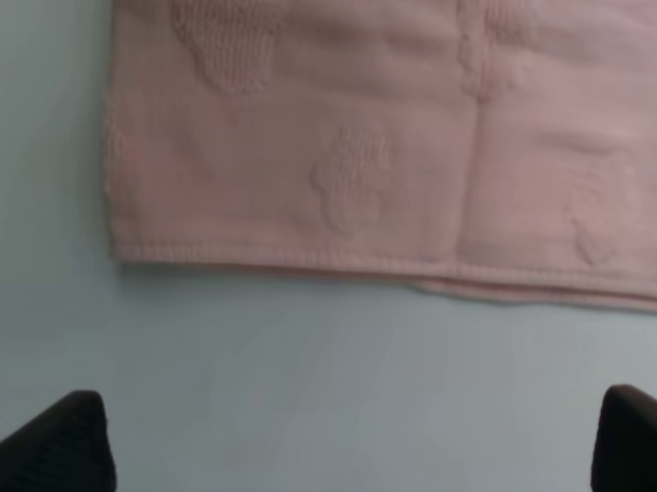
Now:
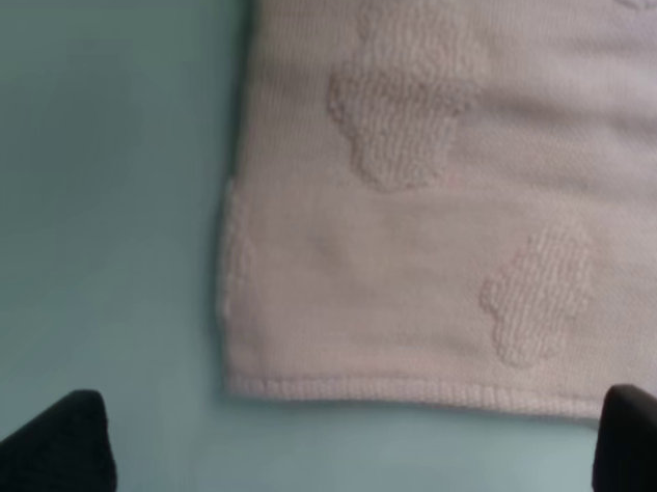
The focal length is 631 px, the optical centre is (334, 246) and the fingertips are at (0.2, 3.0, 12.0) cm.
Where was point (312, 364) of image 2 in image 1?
[179, 233]
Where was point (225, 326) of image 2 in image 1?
[107, 202]
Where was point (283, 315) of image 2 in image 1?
[152, 193]
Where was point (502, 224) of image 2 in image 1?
[319, 120]
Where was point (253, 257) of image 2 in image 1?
[125, 146]
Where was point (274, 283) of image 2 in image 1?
[144, 167]
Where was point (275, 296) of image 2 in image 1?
[145, 177]
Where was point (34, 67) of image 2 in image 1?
out of view
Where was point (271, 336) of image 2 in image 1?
[144, 210]
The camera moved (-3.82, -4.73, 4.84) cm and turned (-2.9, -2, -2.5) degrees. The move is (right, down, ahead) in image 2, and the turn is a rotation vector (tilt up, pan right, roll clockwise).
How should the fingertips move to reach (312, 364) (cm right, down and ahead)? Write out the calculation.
In image 1: (179, 233)
Lens distortion: small
Corrected for the turn = (179, 233) rotated by (2.9, 2, 2.5) degrees = (203, 195)
Disparity in y = 195 - 364 = -169 px
Pixels from centre = 195 - 246 = -51 px
Depth = (focal length × move down - pixels from centre × move ahead) / disparity = (631 × (-4.73) - (-51) × 4.84) / (-169) = (-2984.63 - (-246.84)) / (-169) = -2737.79 / (-169) = 16.2 cm
Right of the camera = (x - centre x) × depth / focal length = (312 - 334) × 16.2 / 631 = -0.6 cm
Down from the camera = (y - centre y) × depth / focal length = (364 - 246) × 16.2 / 631 = 3.0 cm
Offset = (right, down, depth) - fingertips = (-0.6, 3.0, 16.2) - (0.2, 3.0, 12.0) = (-0.8, 0.0, 4.2) cm
Would the fingertips close on that exact spot? no
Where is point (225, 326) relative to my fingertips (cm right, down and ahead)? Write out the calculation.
In image 1: (107, 202)
Lens distortion: small
Corrected for the turn = (107, 202) rotated by (2.9, 2, 2.5) degrees = (133, 161)
Disparity in y = 161 - 326 = -165 px
Pixels from centre = 161 - 246 = -85 px
Depth = (focal length × move down - pixels from centre × move ahead) / disparity = (631 × (-4.73) - (-85) × 4.84) / (-165) = (-2984.63 - (-411.4)) / (-165) = -2573.23 / (-165) = 15.6 cm
Right of the camera = (x - centre x) × depth / focal length = (225 - 334) × 15.6 / 631 = -2.7 cm
Down from the camera = (y - centre y) × depth / focal length = (326 - 246) × 15.6 / 631 = 2.0 cm
Offset = (right, down, depth) - fingertips = (-2.7, 2.0, 15.6) - (0.2, 3.0, 12.0) = (-2.9, -1.0, 3.6) cm
Would the fingertips close on that exact spot? no
